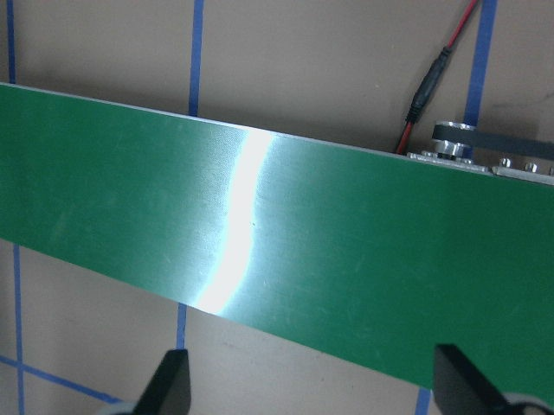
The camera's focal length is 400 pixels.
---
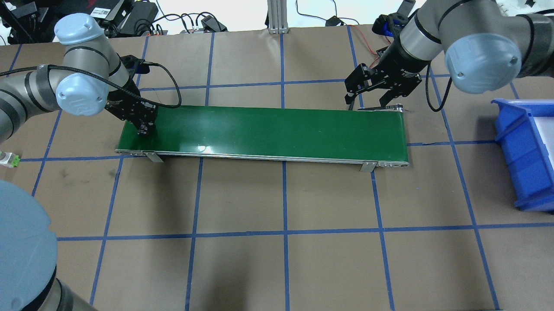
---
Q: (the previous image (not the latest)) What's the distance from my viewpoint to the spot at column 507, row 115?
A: 297 millimeters.
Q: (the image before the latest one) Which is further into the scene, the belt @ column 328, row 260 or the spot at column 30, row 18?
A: The spot at column 30, row 18.
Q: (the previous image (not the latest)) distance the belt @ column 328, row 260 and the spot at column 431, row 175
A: 89 millimeters.
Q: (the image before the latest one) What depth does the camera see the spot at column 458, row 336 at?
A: 258 millimeters.
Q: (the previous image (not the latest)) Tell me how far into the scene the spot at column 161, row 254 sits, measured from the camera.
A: 329 millimeters.
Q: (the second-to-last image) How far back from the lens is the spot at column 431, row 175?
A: 254 millimeters.
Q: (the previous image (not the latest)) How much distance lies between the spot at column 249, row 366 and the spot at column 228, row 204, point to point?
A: 189 millimeters.
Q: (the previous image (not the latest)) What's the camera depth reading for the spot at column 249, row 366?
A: 401 millimeters.
